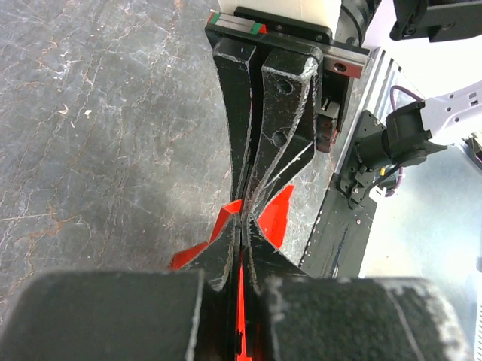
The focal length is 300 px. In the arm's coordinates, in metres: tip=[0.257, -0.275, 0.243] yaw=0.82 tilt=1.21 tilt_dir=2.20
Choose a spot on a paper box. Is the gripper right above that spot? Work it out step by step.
Paper box: at (280, 215)
Going straight down, the gripper lands at: (156, 249)
Offset right in the picture ≈ 0.099 m
Offset up in the picture ≈ 0.029 m
Picture right, in the arm's axes = (cos(yaw), sin(yaw)) = (cos(0.82), sin(0.82)) = (0.682, 0.731)
Picture up, in the arm's axes = (-sin(yaw), cos(yaw)) = (-0.731, 0.682)
Move = offset right * picture right + offset up * picture up = 0.099 * (0.682, 0.731) + 0.029 * (-0.731, 0.682) = (0.046, 0.092) m
New position = tip + move = (0.257, -0.275) + (0.046, 0.092) = (0.303, -0.183) m
Length of the move = sqrt(0.046^2 + 0.092^2) = 0.103 m
Lined up (within 0.02 m)? 0.103 >= 0.02, so no
